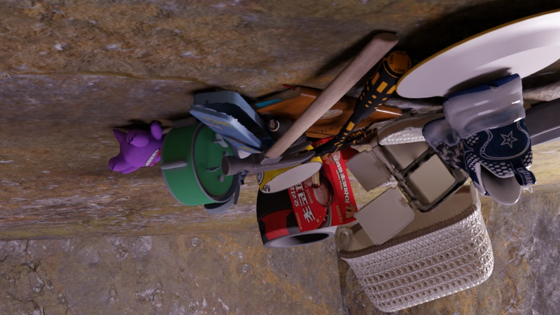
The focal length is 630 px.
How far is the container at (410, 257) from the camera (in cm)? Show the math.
Edge pixels: (338, 254), (481, 205)
Real size across the line of sight ≈ 24.8 cm
Apparent size = √((481 - 338)² + (254 - 205)²) = 151 px
Distance = focal length · real size / apparent size = 630 · 24.8 / 151 = 103.5 cm
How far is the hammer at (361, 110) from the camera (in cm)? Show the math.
Edge pixels: (403, 50), (323, 155)
Real size across the line of sight ≈ 17.4 cm
Apparent size = √((403 - 323)² + (155 - 50)²) = 132 px
Distance = focal length · real size / apparent size = 630 · 17.4 / 132 = 83.0 cm
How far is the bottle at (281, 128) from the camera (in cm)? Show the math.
Edge pixels: (267, 125), (306, 137)
Real size across the line of sight ≈ 5.7 cm
Apparent size = √((306 - 267)² + (137 - 125)²) = 41 px
Distance = focal length · real size / apparent size = 630 · 5.7 / 41 = 87.6 cm
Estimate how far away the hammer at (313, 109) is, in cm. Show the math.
Edge pixels: (228, 174), (397, 36)
Real size across the line of sight ≈ 26.7 cm
Apparent size = √((397 - 228)² + (174 - 36)²) = 218 px
Distance = focal length · real size / apparent size = 630 · 26.7 / 218 = 77.2 cm
